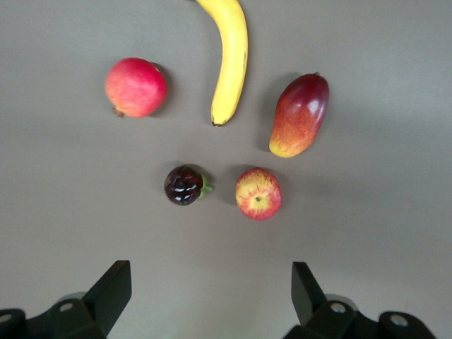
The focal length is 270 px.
Can I get the width of the apple near <258, 190>? Report lengths in metres. Answer in JSON. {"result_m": 0.067}
Teleop here, how wide is the pinkish-red round fruit near <135, 84> so I can set the jaws? Report lengths in metres. Answer in JSON. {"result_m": 0.077}
